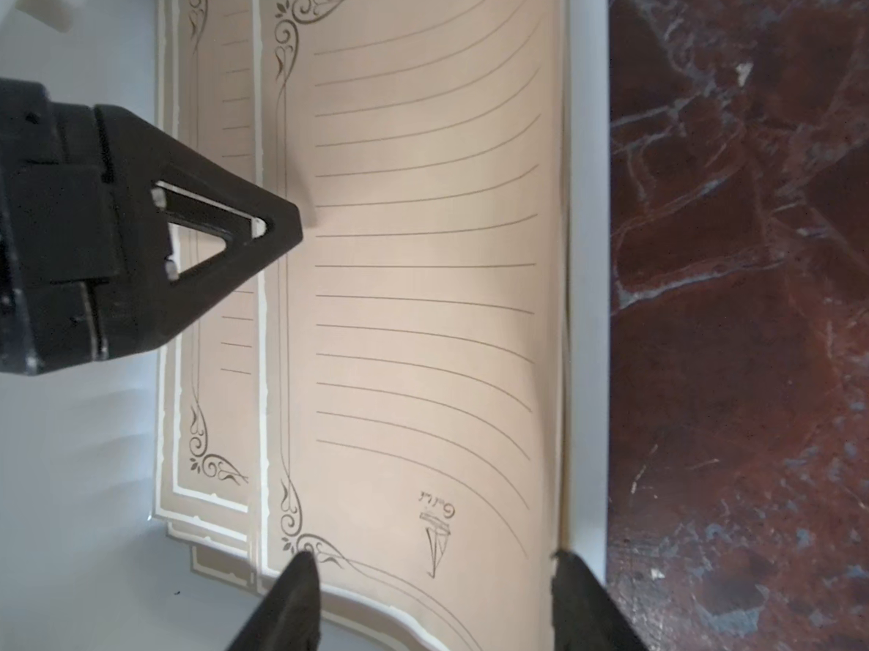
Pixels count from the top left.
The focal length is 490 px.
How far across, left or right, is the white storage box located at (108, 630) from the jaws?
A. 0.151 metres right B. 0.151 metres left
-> B
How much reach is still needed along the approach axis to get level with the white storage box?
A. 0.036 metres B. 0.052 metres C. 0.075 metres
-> C
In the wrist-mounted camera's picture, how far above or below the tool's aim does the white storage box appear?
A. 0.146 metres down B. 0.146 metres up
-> A
